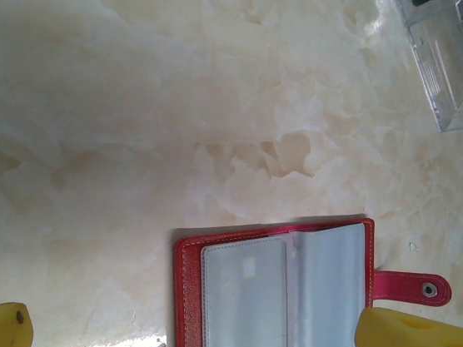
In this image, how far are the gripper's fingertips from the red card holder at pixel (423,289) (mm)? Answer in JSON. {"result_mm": 201}
